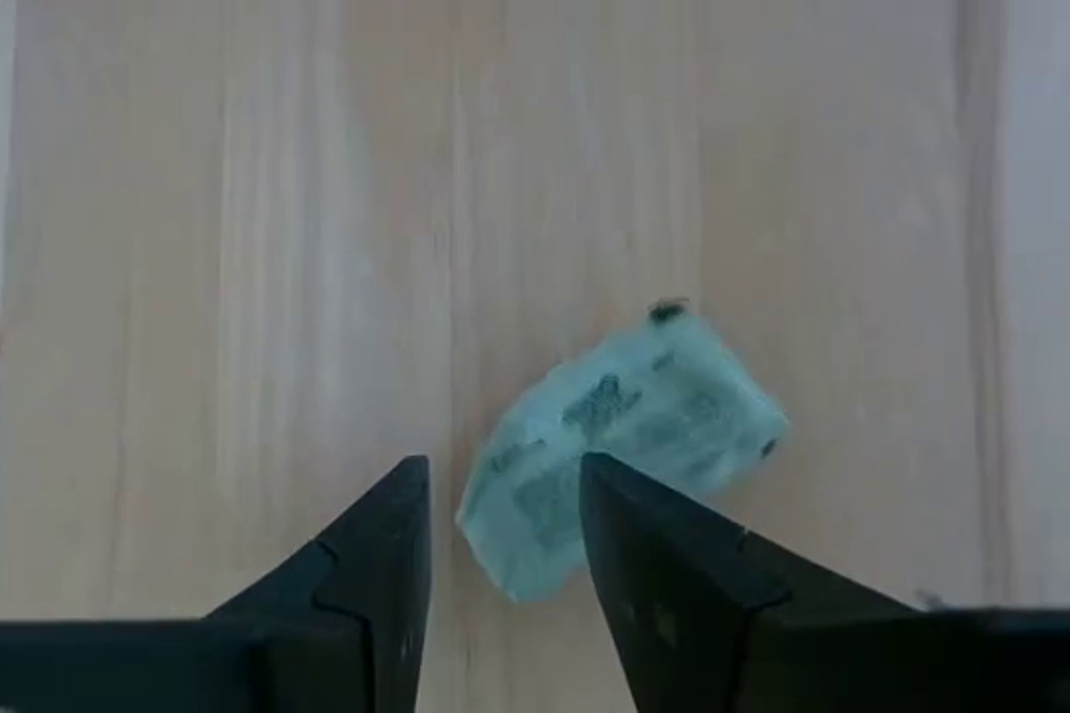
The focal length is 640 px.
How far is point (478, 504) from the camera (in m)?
0.117
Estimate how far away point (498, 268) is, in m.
0.122
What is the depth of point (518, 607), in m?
0.117
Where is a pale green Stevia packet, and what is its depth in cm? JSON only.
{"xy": [654, 403], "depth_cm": 11.4}
